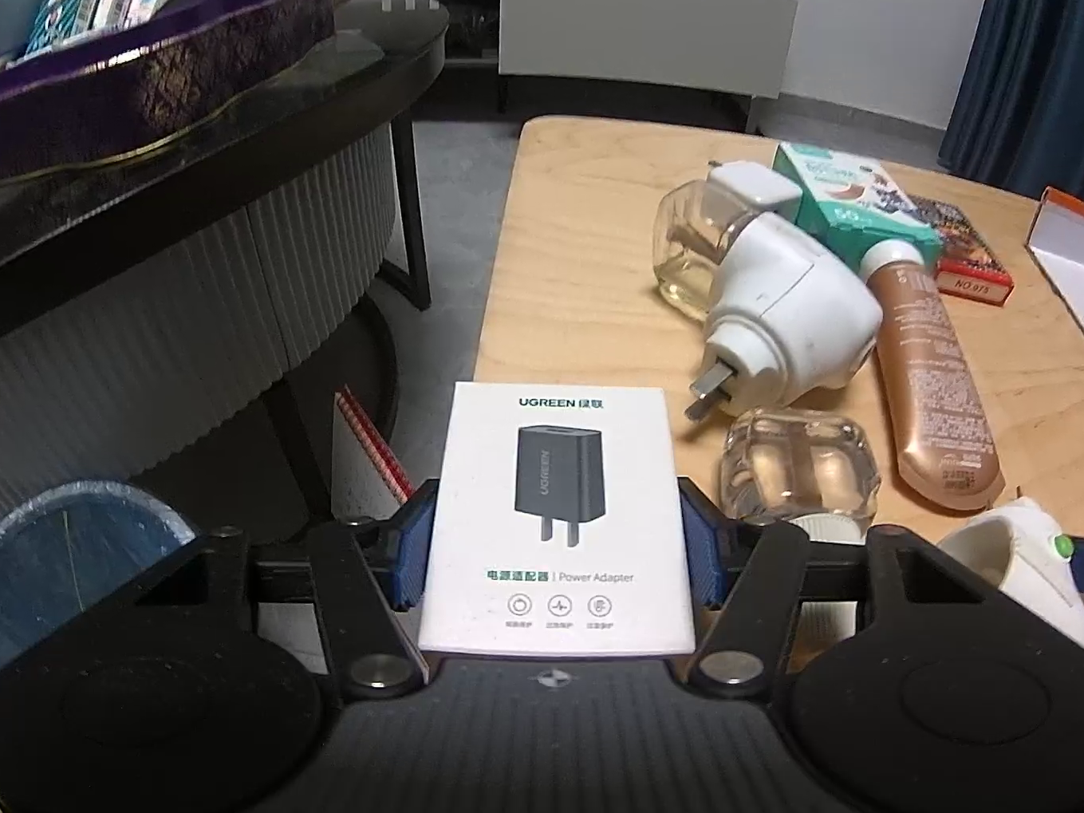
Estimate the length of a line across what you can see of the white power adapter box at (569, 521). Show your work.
True size ≈ 5.3 cm
Edges: (435, 517), (681, 525)
Apparent size = √((681 − 435)² + (525 − 517)²) = 246 px
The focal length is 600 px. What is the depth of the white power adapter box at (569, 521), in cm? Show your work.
Depth = focal length × true size ÷ apparent size = 600 × 5.3 ÷ 246 = 12.9 cm
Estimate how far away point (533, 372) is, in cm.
23.4
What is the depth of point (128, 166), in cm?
23.4
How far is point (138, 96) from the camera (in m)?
0.220
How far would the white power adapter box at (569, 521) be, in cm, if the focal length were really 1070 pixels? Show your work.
Depth = focal length × true size ÷ apparent size = 1070 × 5.3 ÷ 246 = 23.1 cm
